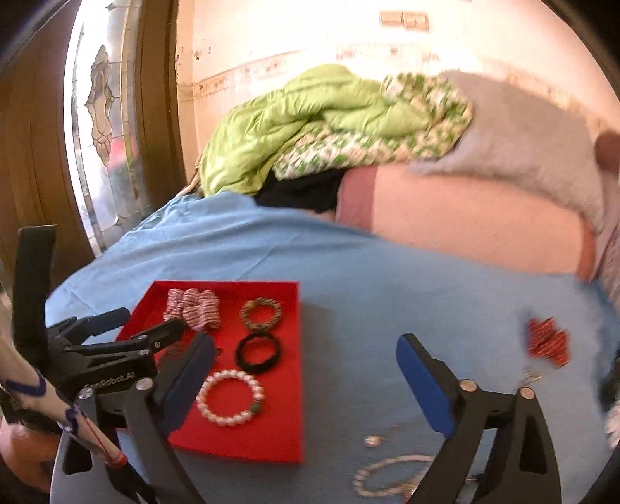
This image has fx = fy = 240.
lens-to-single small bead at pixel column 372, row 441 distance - 170 mm
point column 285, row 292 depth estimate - 342 mm
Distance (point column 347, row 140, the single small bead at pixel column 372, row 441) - 601 mm
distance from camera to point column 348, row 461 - 159 mm
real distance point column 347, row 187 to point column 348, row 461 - 576 mm
